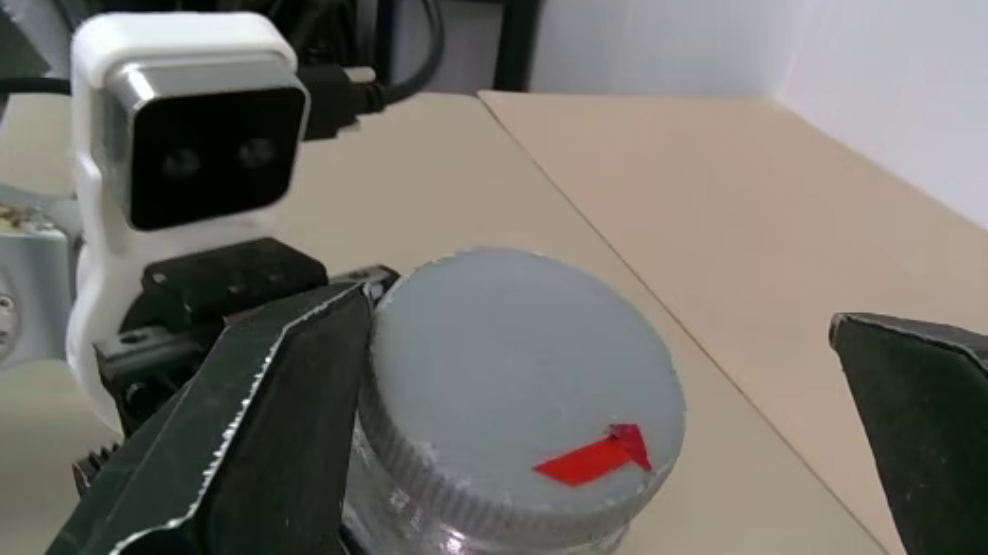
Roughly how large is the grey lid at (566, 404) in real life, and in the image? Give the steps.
Physical size ~ 4.2 cm
Edge pixels: (375, 374), (683, 423)
Size in pixels = sqrt((683 - 375)**2 + (423 - 374)**2) = 312 px
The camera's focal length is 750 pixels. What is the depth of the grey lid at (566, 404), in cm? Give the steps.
Depth = focal length * physical size / size in pixels = 750 * 4.2 / 312 = 10.1 cm
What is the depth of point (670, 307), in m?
0.50
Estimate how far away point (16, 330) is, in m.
0.24
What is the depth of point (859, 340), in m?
0.09
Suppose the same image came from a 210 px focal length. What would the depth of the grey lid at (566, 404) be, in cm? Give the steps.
Depth = focal length * physical size / size in pixels = 210 * 4.2 / 312 = 2.8 cm
